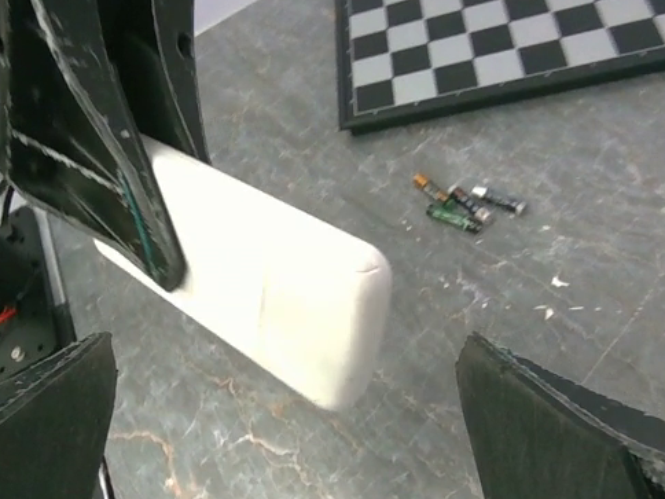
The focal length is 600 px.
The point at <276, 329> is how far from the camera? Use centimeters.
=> 17.7 centimeters
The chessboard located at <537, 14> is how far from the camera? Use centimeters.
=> 54.1 centimeters
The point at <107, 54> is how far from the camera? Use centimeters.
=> 20.3 centimeters
